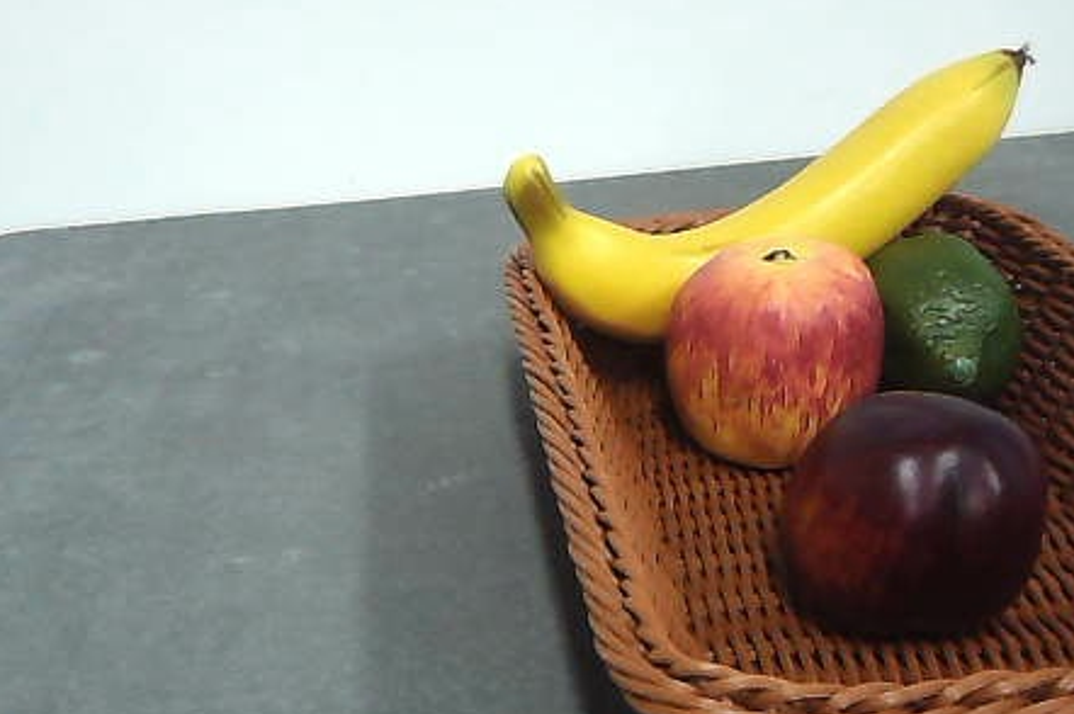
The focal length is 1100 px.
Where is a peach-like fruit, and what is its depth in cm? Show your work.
Pixel: (776, 346)
Edge pixels: (773, 246), (773, 467)
Apparent size = 467 - 246 = 221 px
Actual size: about 7.1 cm
Distance = focal length * actual size / apparent size = 1100 * 7.1 / 221 = 35.3 cm
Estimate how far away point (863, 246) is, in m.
0.40
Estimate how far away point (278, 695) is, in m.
0.31
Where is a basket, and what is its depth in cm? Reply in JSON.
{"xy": [905, 710], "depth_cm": 20.7}
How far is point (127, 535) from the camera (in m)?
0.39
